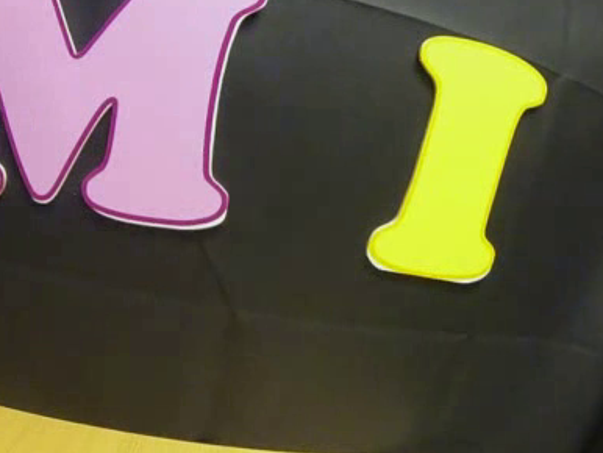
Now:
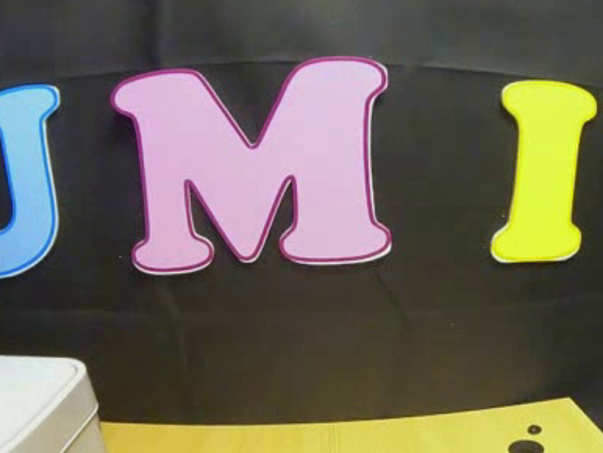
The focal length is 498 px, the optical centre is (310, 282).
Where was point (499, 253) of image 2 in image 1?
[377, 256]
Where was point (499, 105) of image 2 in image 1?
[415, 60]
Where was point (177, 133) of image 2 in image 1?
[0, 32]
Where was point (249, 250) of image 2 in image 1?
[45, 187]
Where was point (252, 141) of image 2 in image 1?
[78, 49]
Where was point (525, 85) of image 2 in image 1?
[456, 43]
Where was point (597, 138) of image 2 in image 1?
[539, 133]
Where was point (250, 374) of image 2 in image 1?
[32, 354]
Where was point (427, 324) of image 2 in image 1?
[259, 331]
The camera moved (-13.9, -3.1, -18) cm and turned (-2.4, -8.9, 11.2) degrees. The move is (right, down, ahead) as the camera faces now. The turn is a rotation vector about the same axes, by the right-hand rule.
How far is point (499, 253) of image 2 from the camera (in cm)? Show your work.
Match in image 1: (377, 256)
Lens distortion: too large to triangulate
Depth ~ 71.6 cm
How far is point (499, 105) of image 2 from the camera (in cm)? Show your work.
Match in image 1: (415, 60)
Lens distortion: too large to triangulate
Depth ~ 63.0 cm
